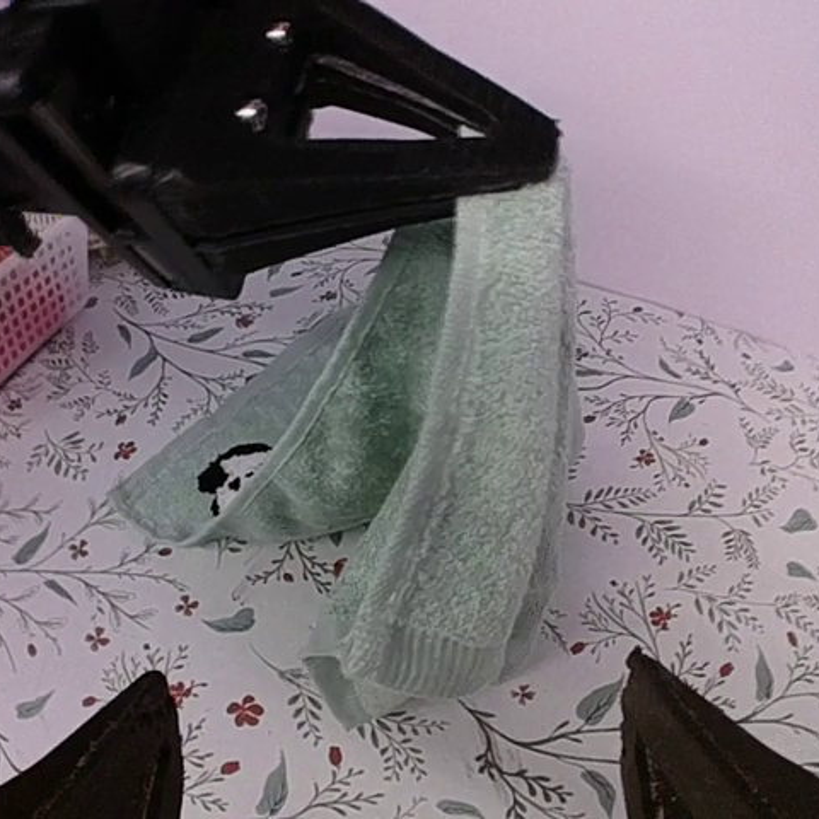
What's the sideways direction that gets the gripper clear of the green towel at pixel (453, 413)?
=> left
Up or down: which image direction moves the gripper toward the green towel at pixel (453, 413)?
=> up
